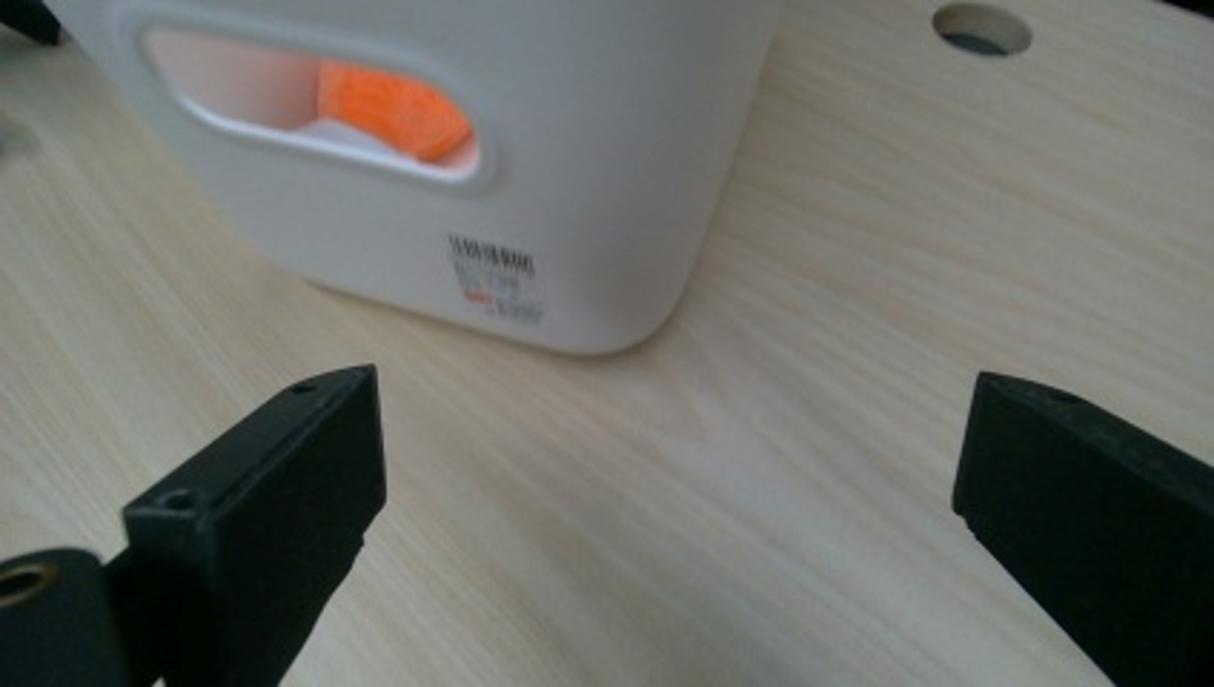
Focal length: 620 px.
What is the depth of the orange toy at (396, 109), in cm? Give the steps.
Real span ≈ 5.7 cm
Edges: (322, 76), (463, 139)
Span in the image = √((463 - 322)² + (139 - 76)²) = 154 px
Distance from the camera = focal length × real span / span in the image = 620 × 5.7 / 154 = 22.9 cm
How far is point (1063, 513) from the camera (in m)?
0.07
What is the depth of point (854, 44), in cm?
31.3
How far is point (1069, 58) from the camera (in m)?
0.31
